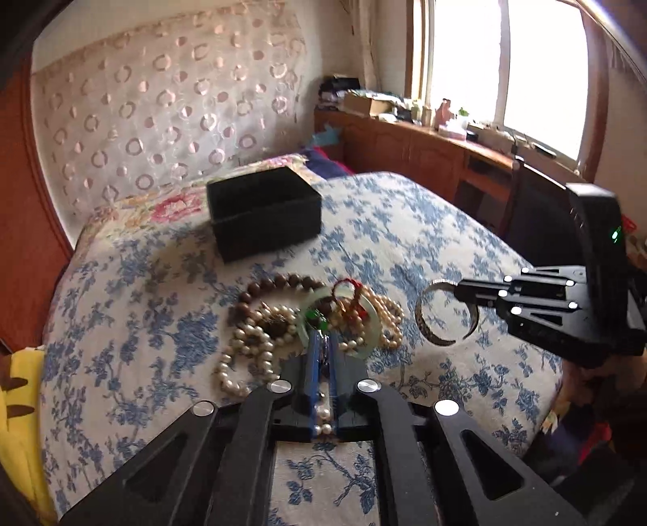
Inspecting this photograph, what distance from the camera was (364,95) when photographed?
1447 millimetres

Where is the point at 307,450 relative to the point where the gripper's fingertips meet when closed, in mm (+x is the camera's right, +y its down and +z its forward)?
(-11, 85, 9)

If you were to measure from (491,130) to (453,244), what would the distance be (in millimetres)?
1462

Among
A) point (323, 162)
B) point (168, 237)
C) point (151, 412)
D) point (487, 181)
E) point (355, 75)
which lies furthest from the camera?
point (355, 75)

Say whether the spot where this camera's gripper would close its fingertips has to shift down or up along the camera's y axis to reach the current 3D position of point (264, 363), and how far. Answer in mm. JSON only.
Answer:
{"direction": "down", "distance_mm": 34}

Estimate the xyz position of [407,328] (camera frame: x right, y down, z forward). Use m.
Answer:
(0.077, 0.049, 0.215)

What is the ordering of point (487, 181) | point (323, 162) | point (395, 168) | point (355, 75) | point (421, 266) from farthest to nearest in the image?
point (355, 75)
point (395, 168)
point (323, 162)
point (487, 181)
point (421, 266)

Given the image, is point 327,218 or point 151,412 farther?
point 327,218

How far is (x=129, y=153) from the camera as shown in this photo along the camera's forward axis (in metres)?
1.316

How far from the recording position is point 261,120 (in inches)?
69.58

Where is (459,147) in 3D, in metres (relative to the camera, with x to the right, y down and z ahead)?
(0.727, -0.680, 1.054)

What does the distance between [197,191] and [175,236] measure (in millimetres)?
964

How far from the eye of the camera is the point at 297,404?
2.90 inches

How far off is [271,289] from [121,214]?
1249mm

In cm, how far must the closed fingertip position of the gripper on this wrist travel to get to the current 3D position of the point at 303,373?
4.5

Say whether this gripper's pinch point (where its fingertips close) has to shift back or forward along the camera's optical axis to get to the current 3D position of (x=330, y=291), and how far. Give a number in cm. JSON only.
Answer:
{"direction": "forward", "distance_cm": 8.9}

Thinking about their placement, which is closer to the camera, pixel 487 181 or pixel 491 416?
pixel 491 416

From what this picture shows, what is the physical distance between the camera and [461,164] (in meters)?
1.091

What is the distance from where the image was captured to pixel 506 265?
0.283 m

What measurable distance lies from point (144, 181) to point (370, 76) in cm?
208.6

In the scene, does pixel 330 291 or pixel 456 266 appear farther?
pixel 456 266

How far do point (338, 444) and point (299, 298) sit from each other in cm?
14.0

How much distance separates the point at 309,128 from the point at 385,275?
224.1cm

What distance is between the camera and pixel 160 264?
0.276 meters

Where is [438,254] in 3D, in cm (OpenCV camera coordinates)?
(14.7, -2.7, 29.4)

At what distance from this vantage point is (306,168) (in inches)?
50.44

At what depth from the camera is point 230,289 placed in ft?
0.813
